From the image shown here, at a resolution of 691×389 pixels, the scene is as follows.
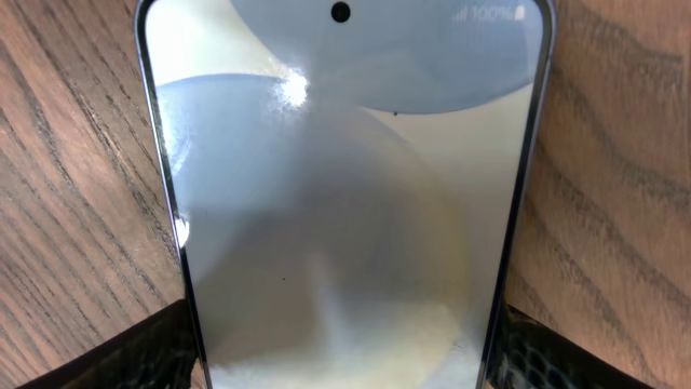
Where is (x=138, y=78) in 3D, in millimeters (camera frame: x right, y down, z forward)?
(-46, -26, 76)

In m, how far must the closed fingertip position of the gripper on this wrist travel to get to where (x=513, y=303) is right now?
0.048

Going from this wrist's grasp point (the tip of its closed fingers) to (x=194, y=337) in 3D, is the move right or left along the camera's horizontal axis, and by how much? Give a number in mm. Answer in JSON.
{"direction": "left", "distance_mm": 39}

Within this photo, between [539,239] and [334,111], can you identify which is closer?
[334,111]

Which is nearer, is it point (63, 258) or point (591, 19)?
point (591, 19)

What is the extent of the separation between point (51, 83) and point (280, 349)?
0.268 ft

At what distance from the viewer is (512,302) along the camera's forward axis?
98 millimetres

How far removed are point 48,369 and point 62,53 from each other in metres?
0.095

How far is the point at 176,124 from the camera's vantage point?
6.9 cm

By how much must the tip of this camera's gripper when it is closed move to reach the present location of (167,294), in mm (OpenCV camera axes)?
(-49, -6, 2)

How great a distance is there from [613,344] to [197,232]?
0.397 ft

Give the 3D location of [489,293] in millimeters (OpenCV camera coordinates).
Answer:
(35, 24, 86)

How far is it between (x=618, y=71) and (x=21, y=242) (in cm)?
15.1

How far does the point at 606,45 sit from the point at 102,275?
0.135 metres

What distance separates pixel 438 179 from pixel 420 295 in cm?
2.9

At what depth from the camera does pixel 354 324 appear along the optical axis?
88 mm

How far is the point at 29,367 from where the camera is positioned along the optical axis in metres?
0.107

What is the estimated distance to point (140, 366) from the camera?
0.071 meters

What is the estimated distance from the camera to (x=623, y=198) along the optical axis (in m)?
0.086

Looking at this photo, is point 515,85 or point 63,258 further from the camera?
point 63,258

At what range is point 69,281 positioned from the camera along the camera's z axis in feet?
0.313

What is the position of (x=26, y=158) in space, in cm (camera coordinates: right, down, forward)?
(-7.7, -0.9, 8.3)

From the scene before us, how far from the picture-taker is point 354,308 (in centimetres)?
8.5

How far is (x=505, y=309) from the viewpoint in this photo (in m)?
0.088
